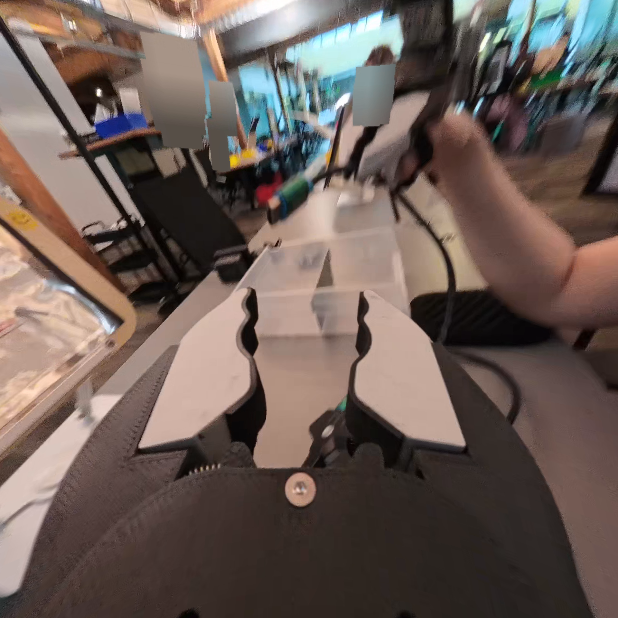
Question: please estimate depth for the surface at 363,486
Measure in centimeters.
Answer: 5.0 centimeters

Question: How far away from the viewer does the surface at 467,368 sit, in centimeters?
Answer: 35.2 centimeters

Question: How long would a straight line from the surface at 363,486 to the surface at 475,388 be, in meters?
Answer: 0.046 meters

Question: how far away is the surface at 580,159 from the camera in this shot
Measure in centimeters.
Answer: 290.1 centimeters

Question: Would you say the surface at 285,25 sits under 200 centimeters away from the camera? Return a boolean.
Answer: false

